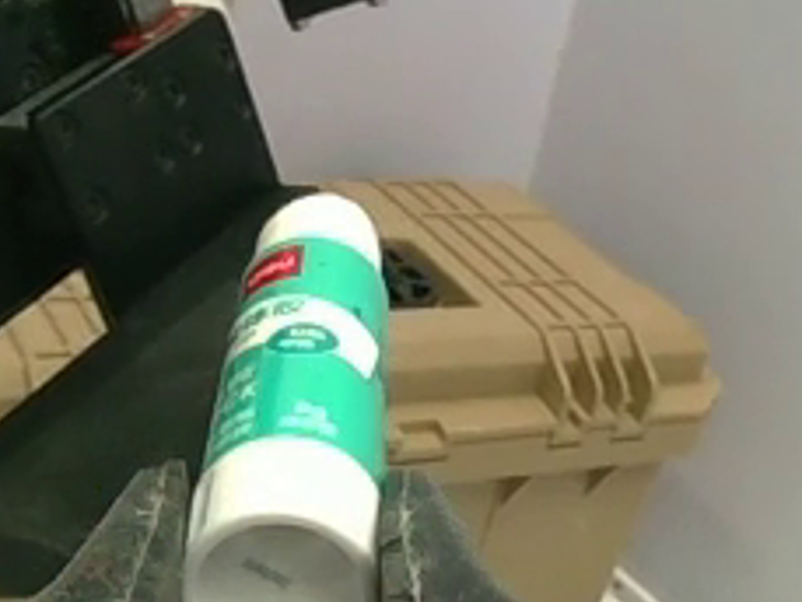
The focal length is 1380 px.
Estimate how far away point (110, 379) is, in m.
0.22
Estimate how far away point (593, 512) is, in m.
0.75
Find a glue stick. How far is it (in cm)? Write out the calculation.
Pixel: (281, 561)
Opposite edges: (210, 429), (381, 437)
Size in pixels = sqrt((381 - 210)^2 + (437 - 429)^2) = 171 px
Real size ≈ 1.7 cm
Depth = focal length * real size / size in pixels = 1380 * 1.7 / 171 = 13.7 cm
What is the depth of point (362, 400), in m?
0.15
